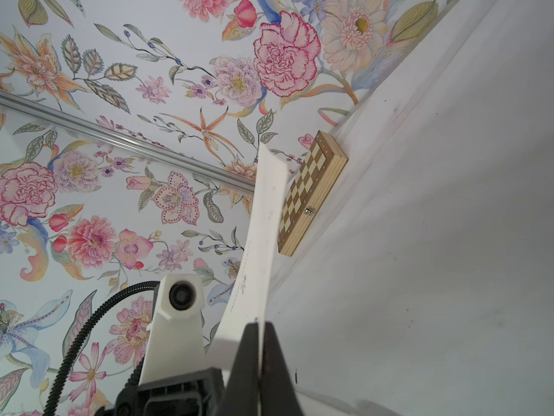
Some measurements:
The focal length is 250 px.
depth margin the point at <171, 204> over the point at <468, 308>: 552 mm
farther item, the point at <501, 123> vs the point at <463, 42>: The point at <463, 42>
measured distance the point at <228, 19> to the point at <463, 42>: 355 mm
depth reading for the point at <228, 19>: 431 mm
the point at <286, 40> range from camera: 450 mm
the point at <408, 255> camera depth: 285 mm
